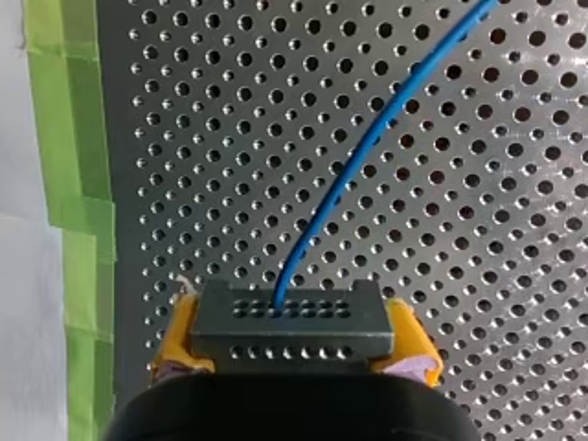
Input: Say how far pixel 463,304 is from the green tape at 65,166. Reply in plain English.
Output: The straight-line distance between pixel 463,304 and the green tape at 65,166 is 28.3 cm.
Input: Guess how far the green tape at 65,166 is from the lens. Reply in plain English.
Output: Relative to the camera, the green tape at 65,166 sits at a depth of 38.0 cm.
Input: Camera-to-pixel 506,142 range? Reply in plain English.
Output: Pixel 506,142 sits 32.1 cm from the camera.
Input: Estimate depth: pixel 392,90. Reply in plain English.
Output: In this image, the depth of pixel 392,90 is roughly 32.4 cm.
